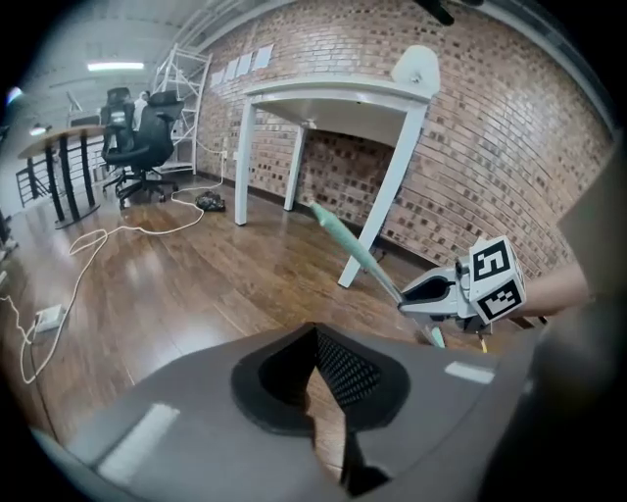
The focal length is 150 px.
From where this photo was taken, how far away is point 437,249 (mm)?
Approximately 870 mm
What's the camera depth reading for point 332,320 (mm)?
Approximately 483 mm
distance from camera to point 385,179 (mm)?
Approximately 404 mm
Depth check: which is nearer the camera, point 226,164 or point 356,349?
Point 356,349
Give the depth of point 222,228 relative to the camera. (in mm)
Approximately 792 mm
